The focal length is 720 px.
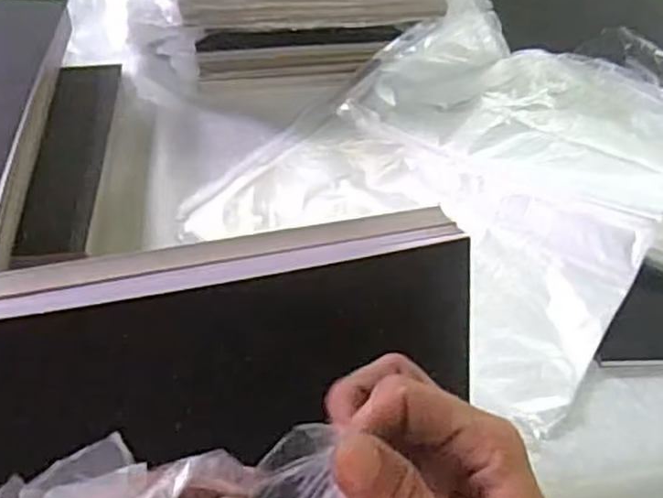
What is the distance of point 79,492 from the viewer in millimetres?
207

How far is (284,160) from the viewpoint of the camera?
0.633 metres

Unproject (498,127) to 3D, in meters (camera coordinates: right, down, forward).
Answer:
(0.153, -0.111, 0.638)

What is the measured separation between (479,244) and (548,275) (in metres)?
0.059

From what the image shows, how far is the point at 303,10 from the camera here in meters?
0.679

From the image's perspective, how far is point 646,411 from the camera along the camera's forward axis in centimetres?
45.6

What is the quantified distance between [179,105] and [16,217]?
22.3 cm

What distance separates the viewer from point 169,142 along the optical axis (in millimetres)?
650

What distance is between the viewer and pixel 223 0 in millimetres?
654

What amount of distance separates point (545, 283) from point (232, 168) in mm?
278

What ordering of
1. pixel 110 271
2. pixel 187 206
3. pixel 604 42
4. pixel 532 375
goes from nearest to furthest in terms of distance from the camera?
pixel 110 271, pixel 532 375, pixel 187 206, pixel 604 42

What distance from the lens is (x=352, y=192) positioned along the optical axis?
1.992ft

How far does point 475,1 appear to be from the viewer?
725 mm

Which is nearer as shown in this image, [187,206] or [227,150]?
[187,206]

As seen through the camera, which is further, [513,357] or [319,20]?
[319,20]

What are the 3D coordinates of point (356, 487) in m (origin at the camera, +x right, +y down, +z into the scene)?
(0.008, 0.070, 0.217)

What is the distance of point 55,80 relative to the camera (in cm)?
64.8

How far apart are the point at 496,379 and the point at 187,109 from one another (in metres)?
0.391

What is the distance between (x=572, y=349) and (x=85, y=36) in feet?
1.915

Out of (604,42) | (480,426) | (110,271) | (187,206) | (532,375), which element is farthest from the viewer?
(604,42)

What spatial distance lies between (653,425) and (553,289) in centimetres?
11.8

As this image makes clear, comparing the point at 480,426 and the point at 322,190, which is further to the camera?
the point at 322,190

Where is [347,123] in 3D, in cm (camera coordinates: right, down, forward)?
(1.7, -11.8, 66.9)
